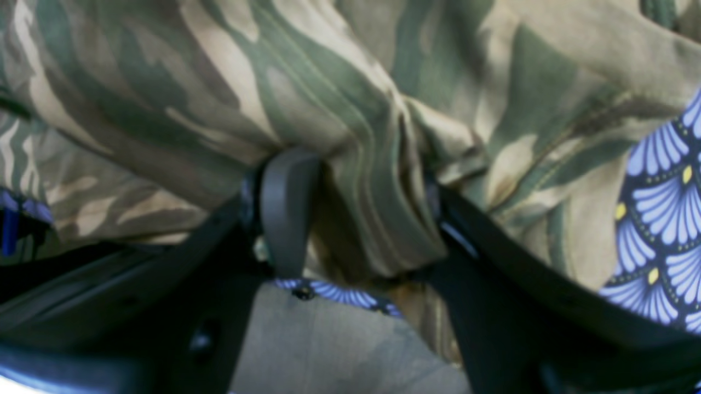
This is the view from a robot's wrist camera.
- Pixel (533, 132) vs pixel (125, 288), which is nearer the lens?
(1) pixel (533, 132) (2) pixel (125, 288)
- (2) pixel (125, 288)
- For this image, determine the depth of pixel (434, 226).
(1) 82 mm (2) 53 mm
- (1) 82 mm
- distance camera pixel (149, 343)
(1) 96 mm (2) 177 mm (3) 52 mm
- (3) 52 mm
